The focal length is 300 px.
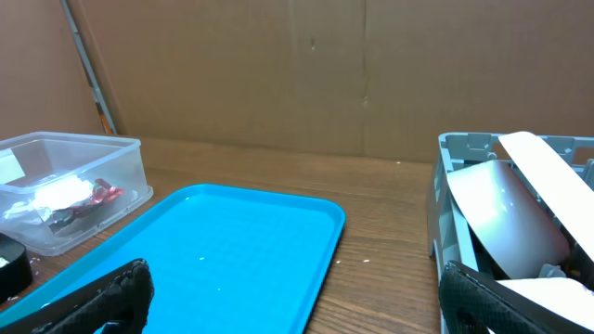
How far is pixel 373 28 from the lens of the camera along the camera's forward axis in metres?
0.523

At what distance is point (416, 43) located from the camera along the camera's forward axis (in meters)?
0.507

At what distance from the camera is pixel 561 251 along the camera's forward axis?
225mm

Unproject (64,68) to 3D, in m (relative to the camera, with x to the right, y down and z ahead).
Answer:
(-0.653, -0.277, 0.846)

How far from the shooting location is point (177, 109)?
0.796 metres

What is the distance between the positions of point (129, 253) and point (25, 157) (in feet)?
1.368

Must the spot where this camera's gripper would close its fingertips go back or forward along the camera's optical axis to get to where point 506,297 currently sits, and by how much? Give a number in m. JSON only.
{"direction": "back", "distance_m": 0.026}

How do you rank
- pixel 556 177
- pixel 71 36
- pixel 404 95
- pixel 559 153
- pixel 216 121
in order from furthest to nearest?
1. pixel 71 36
2. pixel 216 121
3. pixel 404 95
4. pixel 559 153
5. pixel 556 177

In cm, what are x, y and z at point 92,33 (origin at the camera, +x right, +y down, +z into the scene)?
(-54.8, -35.8, 80.8)

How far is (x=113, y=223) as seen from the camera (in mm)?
477

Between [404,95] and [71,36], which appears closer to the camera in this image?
[404,95]

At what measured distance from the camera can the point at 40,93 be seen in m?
0.810

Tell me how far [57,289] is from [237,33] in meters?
0.535

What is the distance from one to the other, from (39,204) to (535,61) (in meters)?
0.729

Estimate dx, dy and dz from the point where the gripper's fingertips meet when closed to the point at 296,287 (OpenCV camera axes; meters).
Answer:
(0.003, 0.097, 0.231)

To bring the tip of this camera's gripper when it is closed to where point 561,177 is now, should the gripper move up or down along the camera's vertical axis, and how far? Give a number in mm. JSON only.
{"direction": "up", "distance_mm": 27}

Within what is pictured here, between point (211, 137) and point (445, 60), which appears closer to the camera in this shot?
point (445, 60)

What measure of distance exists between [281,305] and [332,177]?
0.967ft

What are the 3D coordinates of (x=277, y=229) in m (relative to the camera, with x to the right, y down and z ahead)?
(-0.024, 0.090, 0.424)

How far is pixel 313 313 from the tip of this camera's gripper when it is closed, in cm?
23.4

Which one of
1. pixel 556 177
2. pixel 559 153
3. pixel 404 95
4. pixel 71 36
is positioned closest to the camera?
pixel 556 177

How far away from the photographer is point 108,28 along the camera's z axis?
77.6cm

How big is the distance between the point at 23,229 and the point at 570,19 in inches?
32.04

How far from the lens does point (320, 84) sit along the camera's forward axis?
0.606 metres

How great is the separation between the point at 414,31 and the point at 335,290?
431 millimetres

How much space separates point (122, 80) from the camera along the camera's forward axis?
0.836 m
